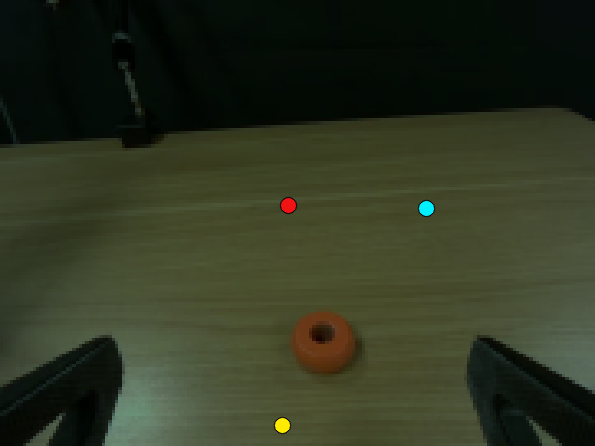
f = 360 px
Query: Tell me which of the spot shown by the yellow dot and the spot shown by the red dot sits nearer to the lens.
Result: The spot shown by the yellow dot
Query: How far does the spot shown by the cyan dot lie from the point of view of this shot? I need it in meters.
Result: Roughly 0.388 metres
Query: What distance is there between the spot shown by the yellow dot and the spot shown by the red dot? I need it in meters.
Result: Roughly 0.241 metres
